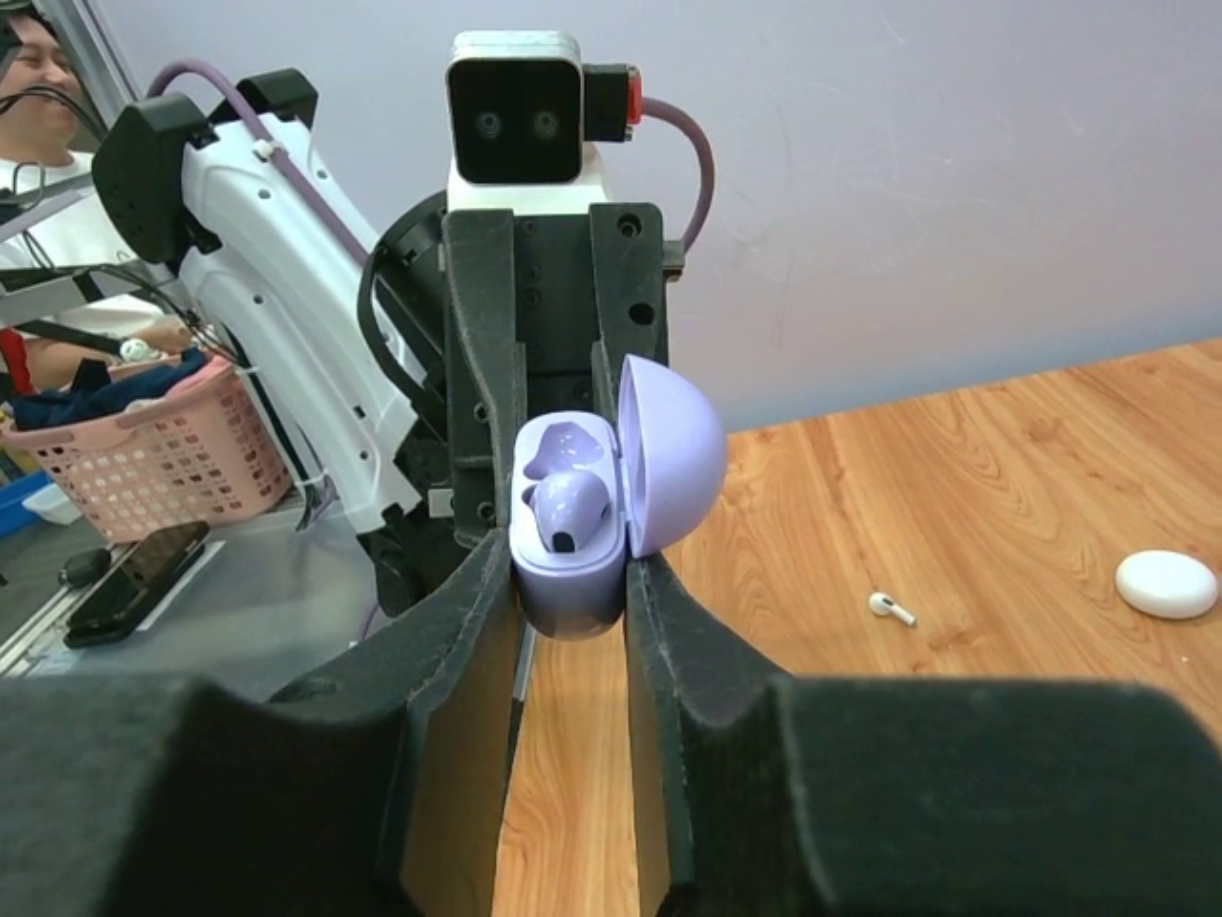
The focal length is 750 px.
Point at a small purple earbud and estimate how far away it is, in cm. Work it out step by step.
Location: (569, 501)
Edges: (561, 472), (584, 545)
Size in pixels = sqrt((584 - 561)**2 + (545 - 472)**2) = 77 px
Actual size ~ 1.3 cm
Depth = focal length * actual size / size in pixels = 750 * 1.3 / 77 = 12.7 cm
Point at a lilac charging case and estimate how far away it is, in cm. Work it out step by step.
Location: (659, 467)
Edges: (519, 583), (690, 382)
Size in pixels = sqrt((690 - 519)**2 + (583 - 382)**2) = 264 px
Actual size ~ 4.6 cm
Depth = focal length * actual size / size in pixels = 750 * 4.6 / 264 = 13.1 cm
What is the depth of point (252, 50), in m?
0.634
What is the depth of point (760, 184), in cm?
67.4
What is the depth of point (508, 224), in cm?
22.2
